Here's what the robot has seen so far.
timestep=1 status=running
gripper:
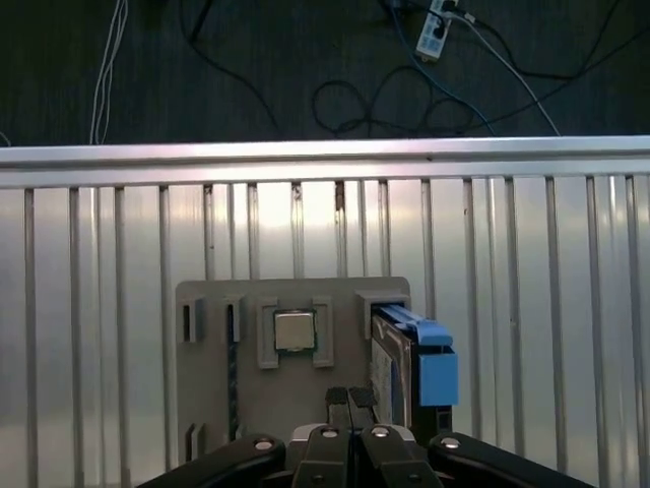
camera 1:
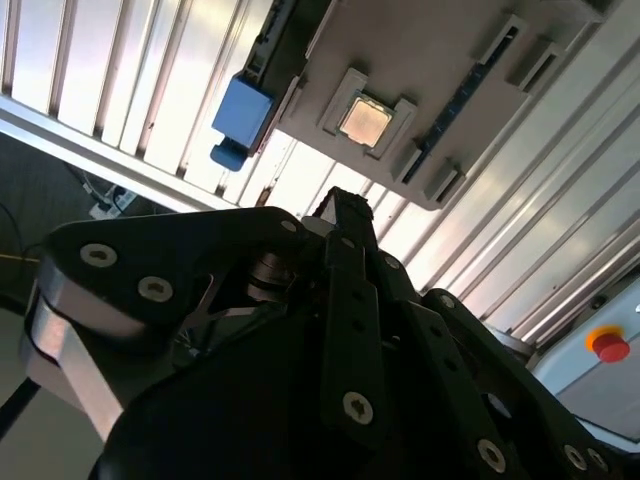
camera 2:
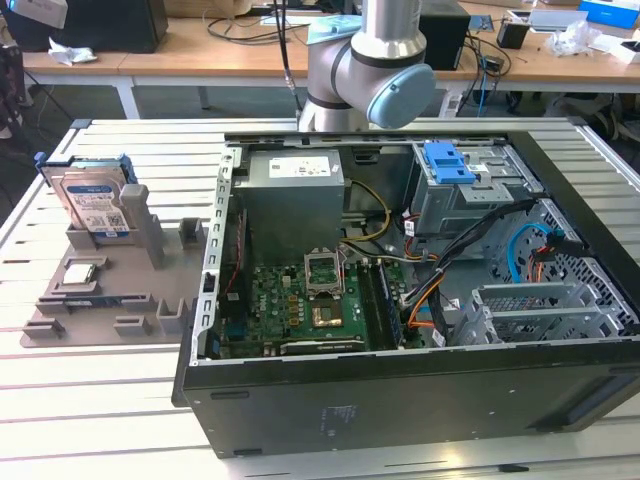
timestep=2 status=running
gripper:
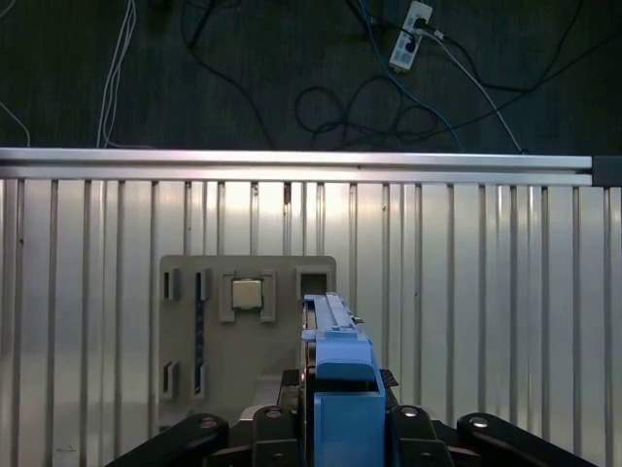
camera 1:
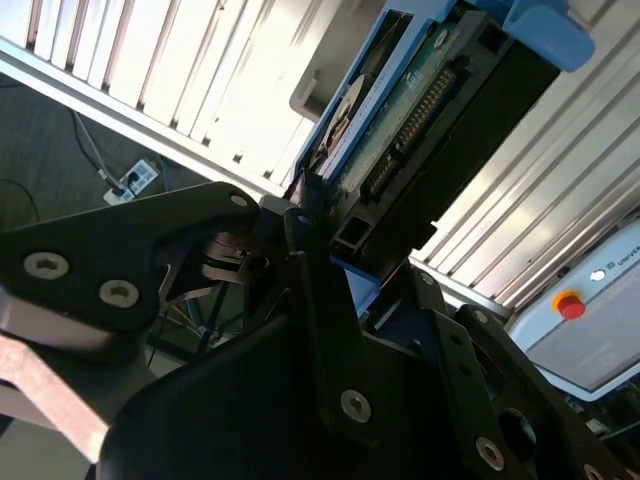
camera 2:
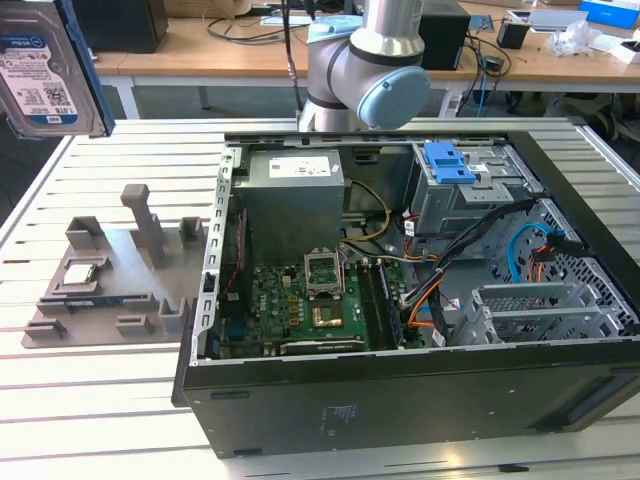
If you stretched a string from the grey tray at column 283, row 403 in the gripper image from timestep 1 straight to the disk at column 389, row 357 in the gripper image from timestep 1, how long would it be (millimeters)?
approx 140 mm
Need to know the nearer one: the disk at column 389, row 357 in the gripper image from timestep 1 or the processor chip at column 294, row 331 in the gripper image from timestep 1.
It looks like the disk is nearer.
